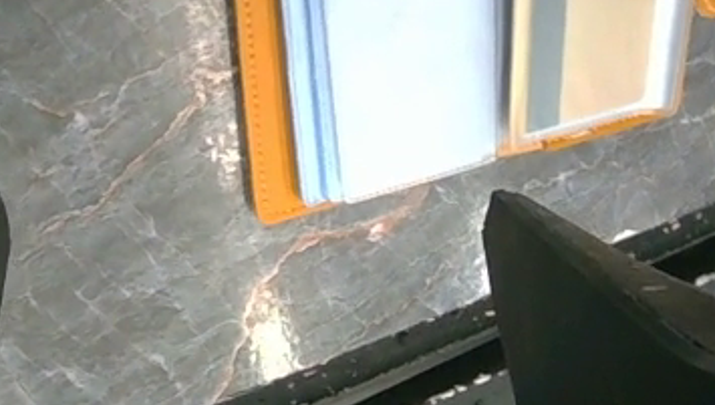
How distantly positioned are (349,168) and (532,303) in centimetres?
13.1

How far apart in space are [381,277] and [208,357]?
2.46 inches

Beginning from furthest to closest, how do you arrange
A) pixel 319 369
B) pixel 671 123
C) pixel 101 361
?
pixel 671 123 > pixel 319 369 > pixel 101 361

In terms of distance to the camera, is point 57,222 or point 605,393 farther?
point 57,222

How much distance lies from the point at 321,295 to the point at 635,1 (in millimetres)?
135

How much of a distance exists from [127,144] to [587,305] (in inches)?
6.01

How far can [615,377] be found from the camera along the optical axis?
0.338 ft

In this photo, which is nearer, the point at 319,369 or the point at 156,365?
the point at 156,365

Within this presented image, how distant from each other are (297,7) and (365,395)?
0.15 m

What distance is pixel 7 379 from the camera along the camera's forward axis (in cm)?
24.5

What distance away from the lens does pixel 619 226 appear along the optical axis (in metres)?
0.34

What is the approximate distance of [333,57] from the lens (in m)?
0.24

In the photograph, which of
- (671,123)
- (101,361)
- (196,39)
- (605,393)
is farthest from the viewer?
(671,123)

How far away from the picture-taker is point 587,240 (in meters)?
0.12

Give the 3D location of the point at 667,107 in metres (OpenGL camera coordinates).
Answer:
(0.104, 0.033, -0.308)

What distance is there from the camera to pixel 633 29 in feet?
0.93

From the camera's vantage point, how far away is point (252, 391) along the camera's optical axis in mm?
292

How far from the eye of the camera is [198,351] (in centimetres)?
27.3

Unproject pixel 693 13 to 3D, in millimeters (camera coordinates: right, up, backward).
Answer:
(115, 66, -309)

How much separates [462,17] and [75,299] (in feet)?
0.45

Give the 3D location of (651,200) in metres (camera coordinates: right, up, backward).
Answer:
(0.108, 0.002, -0.342)

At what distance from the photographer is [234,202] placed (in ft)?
0.84

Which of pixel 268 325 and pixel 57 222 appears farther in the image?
pixel 268 325
